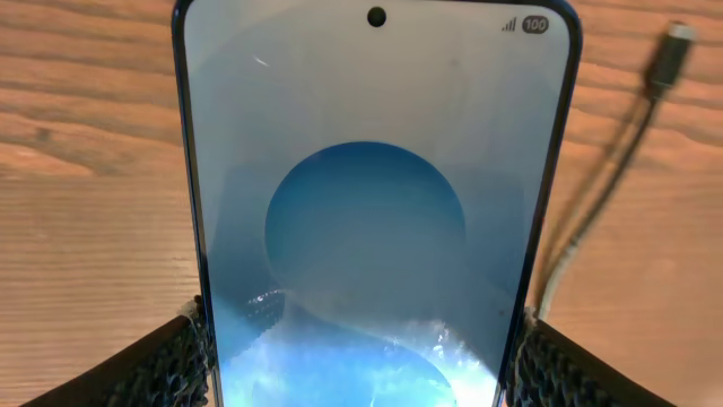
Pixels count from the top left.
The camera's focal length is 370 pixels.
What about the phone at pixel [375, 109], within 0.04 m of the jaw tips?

nope

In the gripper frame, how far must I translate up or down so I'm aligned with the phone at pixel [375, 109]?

up: 0.056 m

